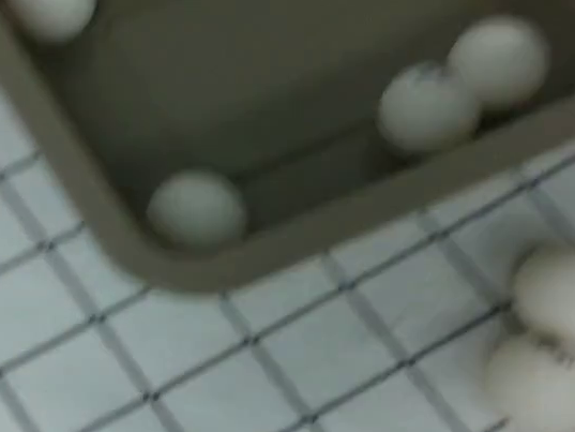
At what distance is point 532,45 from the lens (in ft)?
1.493

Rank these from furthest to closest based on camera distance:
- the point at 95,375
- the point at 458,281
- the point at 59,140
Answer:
the point at 458,281
the point at 95,375
the point at 59,140

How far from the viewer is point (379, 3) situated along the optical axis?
1.669ft

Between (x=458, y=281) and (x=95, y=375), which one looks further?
(x=458, y=281)

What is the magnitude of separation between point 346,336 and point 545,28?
0.174 meters

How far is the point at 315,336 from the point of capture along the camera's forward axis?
42.3 cm

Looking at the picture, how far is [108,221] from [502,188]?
242 mm

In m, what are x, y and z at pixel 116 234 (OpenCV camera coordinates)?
(-0.053, 0.005, 0.295)

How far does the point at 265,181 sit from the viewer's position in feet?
1.504

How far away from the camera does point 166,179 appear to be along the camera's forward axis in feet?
1.471

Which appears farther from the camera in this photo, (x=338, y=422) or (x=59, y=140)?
(x=338, y=422)

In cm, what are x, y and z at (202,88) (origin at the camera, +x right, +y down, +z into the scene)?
(-4.1, -6.2, 47.8)

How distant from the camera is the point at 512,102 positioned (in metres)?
0.459

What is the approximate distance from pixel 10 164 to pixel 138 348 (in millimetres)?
108

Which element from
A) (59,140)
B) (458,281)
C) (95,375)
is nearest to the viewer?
(59,140)

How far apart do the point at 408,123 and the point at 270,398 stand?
13.8 cm

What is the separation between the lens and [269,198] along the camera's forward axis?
1.489ft

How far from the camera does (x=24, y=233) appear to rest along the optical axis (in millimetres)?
424

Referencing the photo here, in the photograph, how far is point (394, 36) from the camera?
19.83 inches

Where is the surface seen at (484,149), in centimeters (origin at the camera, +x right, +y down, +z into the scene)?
(6.4, -2.1, 33.4)

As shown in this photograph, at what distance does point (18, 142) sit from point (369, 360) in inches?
7.40

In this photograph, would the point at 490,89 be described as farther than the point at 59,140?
Yes

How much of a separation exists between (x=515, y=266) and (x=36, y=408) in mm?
225
